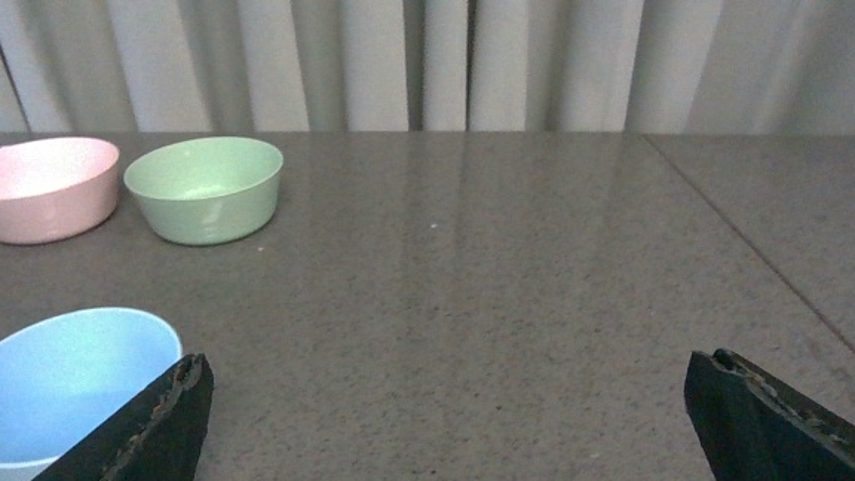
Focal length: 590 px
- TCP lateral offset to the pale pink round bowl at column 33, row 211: 26 centimetres to the left.
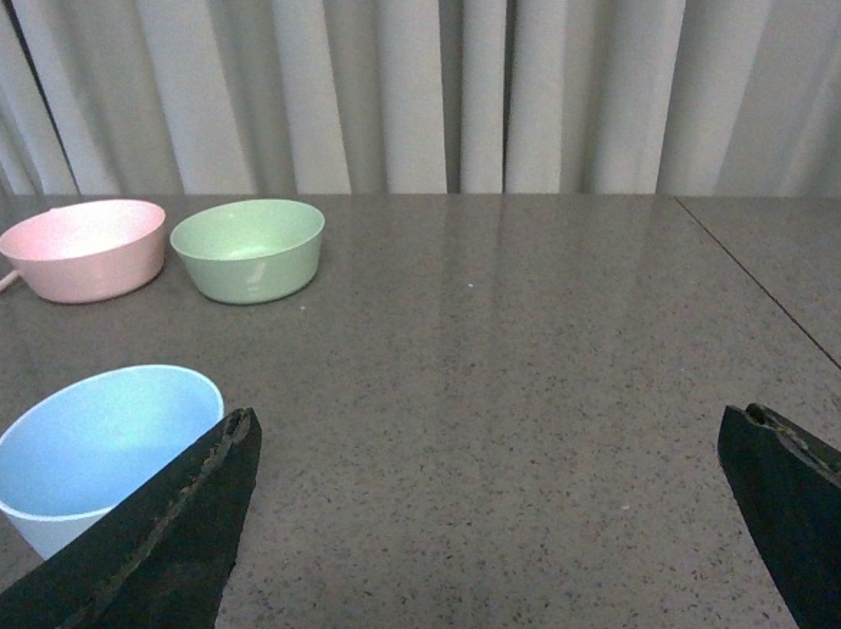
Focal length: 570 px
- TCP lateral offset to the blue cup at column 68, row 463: 16 centimetres to the left.
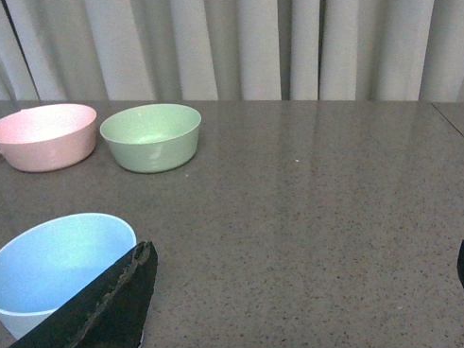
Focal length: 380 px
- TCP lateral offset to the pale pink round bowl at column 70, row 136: 24 centimetres to the left.
